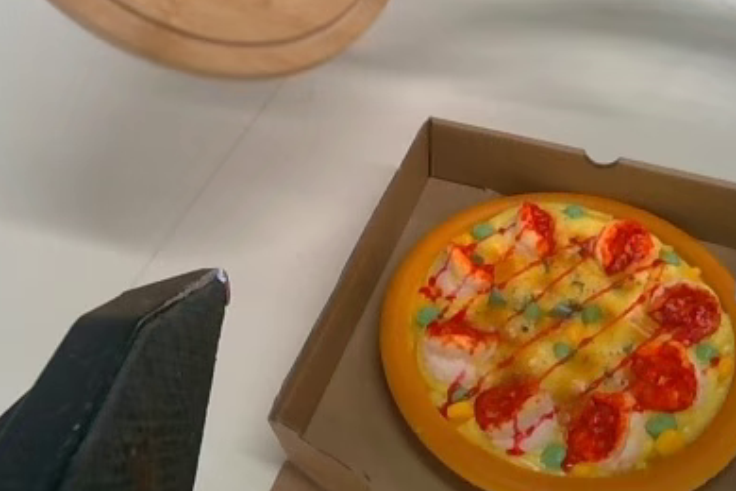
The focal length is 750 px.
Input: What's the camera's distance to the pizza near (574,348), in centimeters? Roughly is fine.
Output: The z-distance from the camera to the pizza near (574,348) is 31 centimeters.
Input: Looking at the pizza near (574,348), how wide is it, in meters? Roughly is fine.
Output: For the pizza near (574,348), the width is 0.13 meters.
